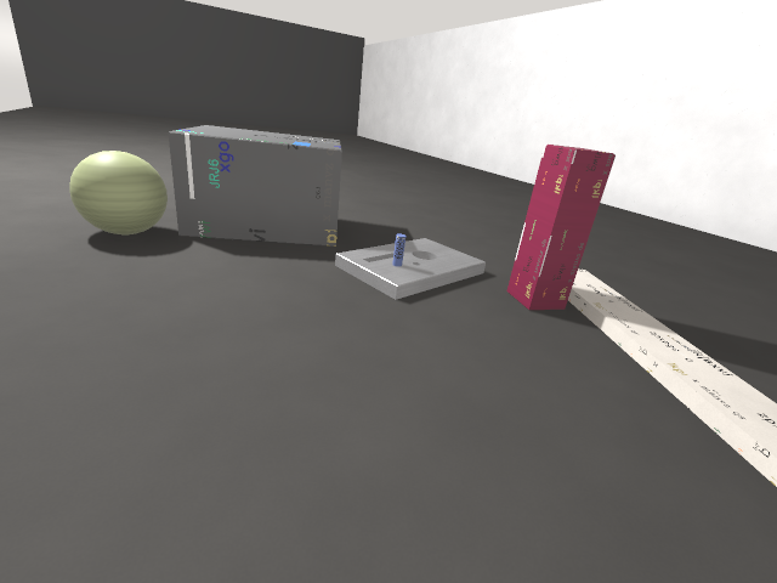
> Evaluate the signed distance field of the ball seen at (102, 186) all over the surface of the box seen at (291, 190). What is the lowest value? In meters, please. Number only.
0.007
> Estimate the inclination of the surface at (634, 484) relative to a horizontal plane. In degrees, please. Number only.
0
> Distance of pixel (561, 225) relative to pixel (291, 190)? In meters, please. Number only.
0.186
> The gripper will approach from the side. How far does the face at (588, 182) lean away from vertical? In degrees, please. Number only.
0
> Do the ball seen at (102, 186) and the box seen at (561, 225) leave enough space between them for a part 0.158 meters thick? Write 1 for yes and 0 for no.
1
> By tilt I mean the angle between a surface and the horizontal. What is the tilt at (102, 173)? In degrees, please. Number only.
51
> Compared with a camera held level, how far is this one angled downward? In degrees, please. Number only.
24
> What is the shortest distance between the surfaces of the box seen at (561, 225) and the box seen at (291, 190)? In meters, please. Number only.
0.135
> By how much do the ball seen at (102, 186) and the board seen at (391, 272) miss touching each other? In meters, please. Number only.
0.128
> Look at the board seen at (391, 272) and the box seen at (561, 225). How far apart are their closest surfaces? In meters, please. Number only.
0.030
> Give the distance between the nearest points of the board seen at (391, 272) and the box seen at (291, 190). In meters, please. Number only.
0.032
